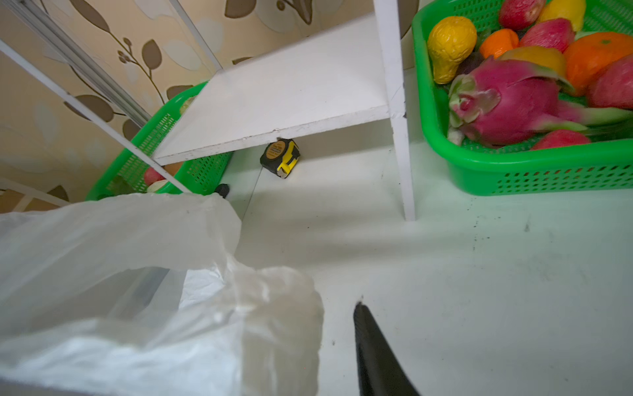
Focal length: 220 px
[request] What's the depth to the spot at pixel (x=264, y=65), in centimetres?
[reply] 30.8 centimetres.
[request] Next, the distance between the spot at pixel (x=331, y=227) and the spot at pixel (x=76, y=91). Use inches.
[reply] 30.0 inches.
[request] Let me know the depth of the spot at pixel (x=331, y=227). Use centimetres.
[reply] 31.6 centimetres.
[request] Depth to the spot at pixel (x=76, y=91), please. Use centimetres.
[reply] 57.5 centimetres.
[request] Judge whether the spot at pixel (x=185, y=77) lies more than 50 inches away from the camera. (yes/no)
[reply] No.
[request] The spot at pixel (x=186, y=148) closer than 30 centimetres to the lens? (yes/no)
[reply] Yes.
